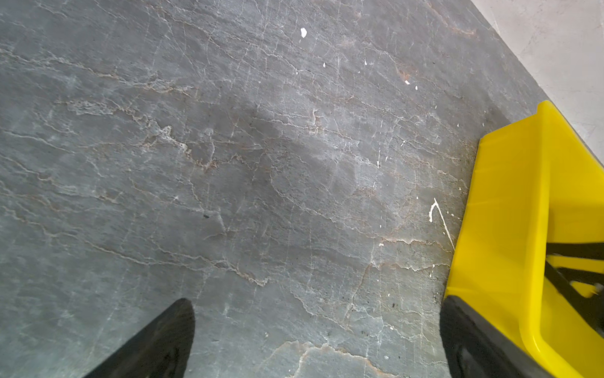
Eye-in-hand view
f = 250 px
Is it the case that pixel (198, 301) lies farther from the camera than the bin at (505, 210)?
No

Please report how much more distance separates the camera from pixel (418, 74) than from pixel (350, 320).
9.8 centimeters

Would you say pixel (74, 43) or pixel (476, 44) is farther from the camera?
Pixel (476, 44)

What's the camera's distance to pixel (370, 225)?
21.4 centimeters

